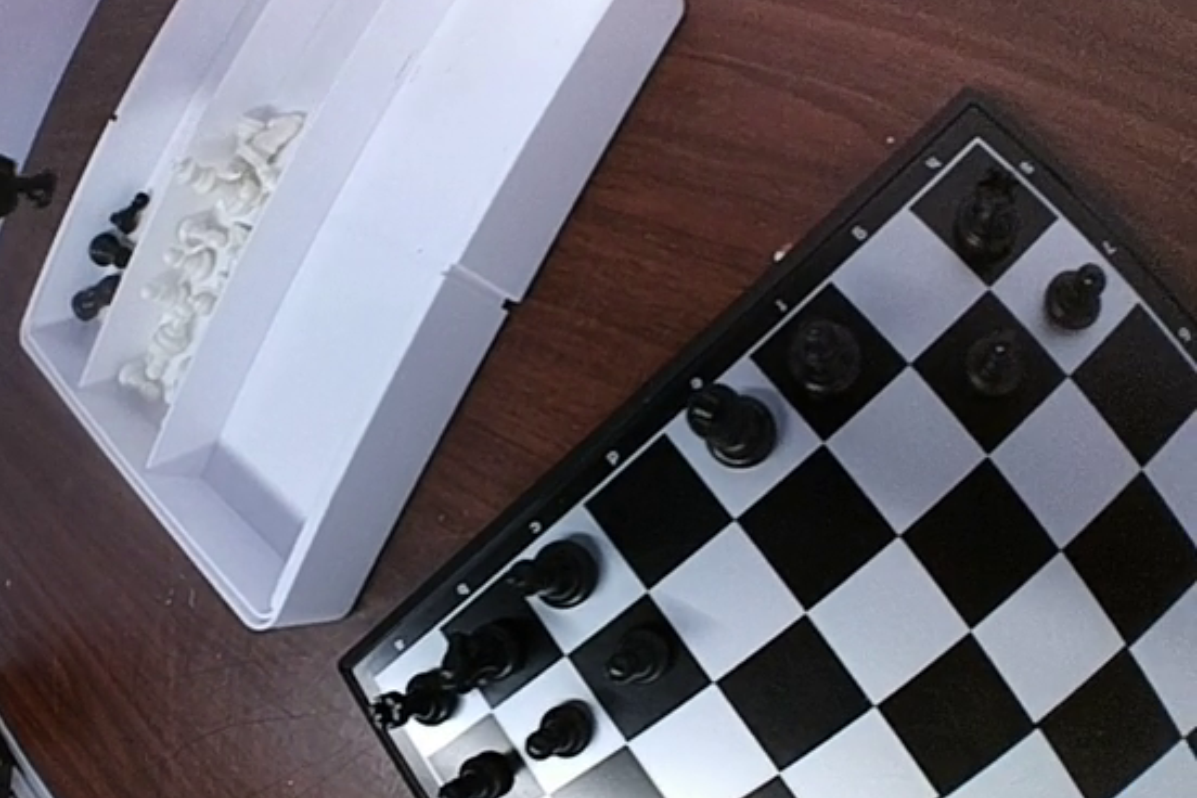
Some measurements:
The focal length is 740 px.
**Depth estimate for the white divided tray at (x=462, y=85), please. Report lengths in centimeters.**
The distance from the camera to the white divided tray at (x=462, y=85) is 26.5 centimeters.

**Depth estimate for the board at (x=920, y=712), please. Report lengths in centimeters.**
The distance from the camera to the board at (x=920, y=712) is 16.3 centimeters.

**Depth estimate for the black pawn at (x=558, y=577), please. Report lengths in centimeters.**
The distance from the camera to the black pawn at (x=558, y=577) is 20.2 centimeters.

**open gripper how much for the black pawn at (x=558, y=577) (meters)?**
In reality, the black pawn at (x=558, y=577) is 0.020 meters wide.

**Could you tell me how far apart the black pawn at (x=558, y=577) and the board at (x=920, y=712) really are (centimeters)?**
The direct distance between the black pawn at (x=558, y=577) and the board at (x=920, y=712) works out to 10.5 centimeters.

